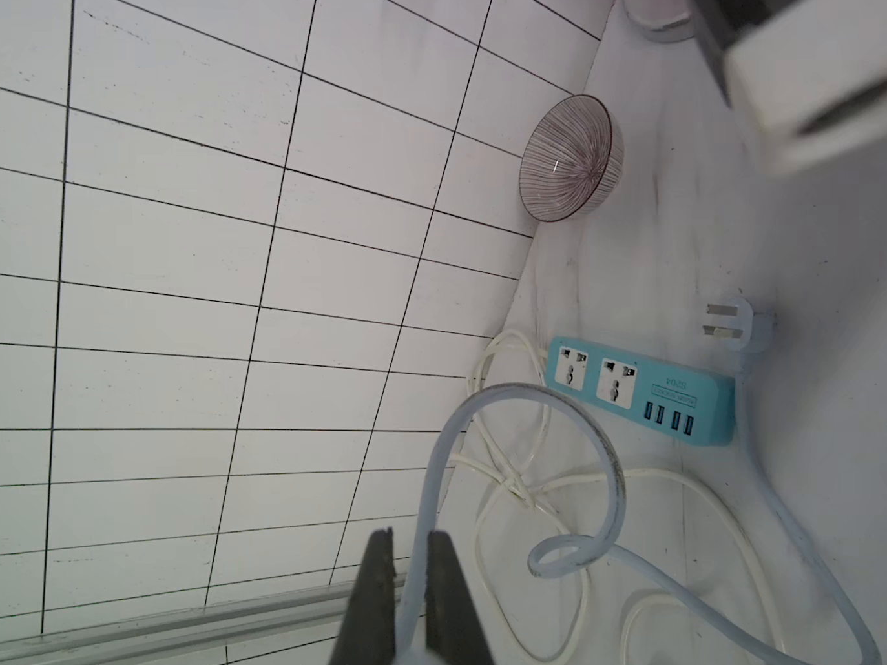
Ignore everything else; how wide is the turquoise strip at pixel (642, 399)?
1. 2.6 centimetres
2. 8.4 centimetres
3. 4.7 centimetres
3
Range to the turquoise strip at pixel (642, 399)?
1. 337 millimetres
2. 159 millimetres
1
